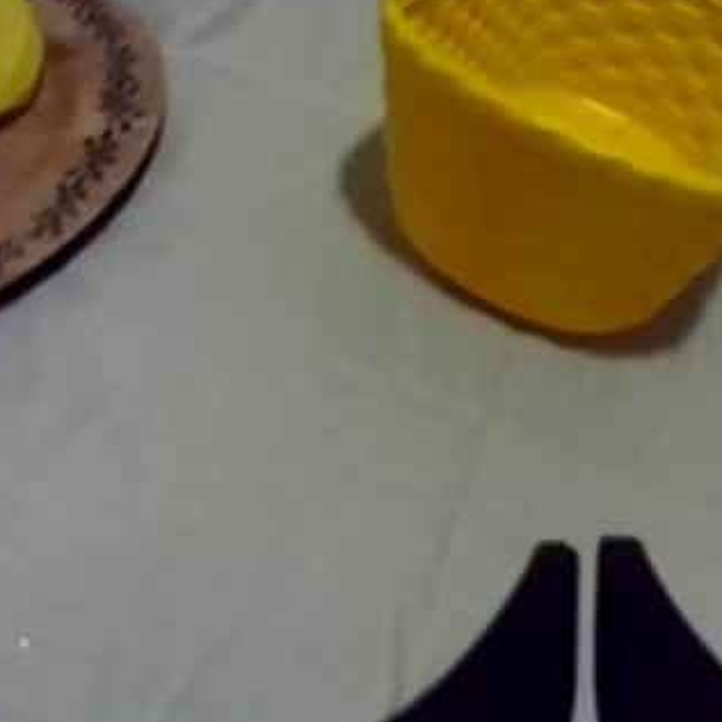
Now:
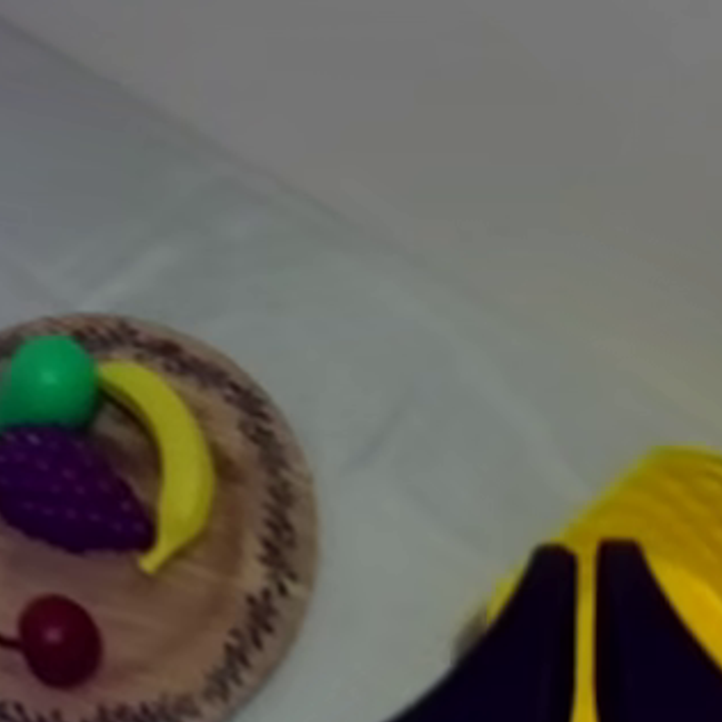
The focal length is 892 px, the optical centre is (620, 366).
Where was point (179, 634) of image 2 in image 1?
[1, 189]
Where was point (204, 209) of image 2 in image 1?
out of view
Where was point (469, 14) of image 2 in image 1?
out of view
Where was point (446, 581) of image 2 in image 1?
[320, 114]
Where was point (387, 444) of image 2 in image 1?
[236, 22]
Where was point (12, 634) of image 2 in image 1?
out of view
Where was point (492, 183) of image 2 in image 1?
out of view
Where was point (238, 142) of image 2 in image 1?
out of view
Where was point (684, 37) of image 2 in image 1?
out of view
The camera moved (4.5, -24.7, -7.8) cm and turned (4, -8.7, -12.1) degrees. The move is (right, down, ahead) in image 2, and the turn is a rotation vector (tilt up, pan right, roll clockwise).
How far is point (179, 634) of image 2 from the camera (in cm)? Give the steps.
Same point in image 1: (1, 189)
Lens distortion: too large to triangulate
Depth by eye ≈ 42.6 cm
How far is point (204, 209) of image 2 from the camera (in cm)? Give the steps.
Same point in image 1: out of view, so can't triangulate
Depth by eye ≈ 62.8 cm
